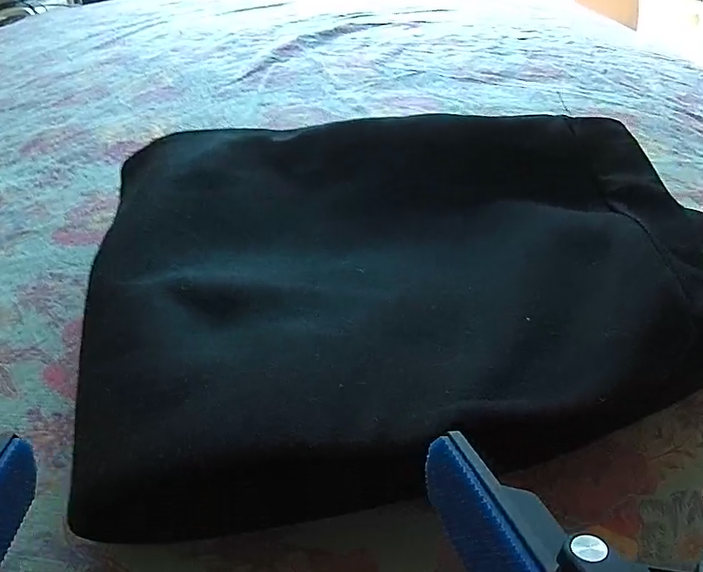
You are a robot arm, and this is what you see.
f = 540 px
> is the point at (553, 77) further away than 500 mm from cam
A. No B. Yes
B
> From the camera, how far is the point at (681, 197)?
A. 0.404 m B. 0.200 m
A
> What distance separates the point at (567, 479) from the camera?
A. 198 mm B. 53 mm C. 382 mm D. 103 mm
A
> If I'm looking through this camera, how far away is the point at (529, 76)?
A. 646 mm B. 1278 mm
A
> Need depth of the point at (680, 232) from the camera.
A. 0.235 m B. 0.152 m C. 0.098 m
A
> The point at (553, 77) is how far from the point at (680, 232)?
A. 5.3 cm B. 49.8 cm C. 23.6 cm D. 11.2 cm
B
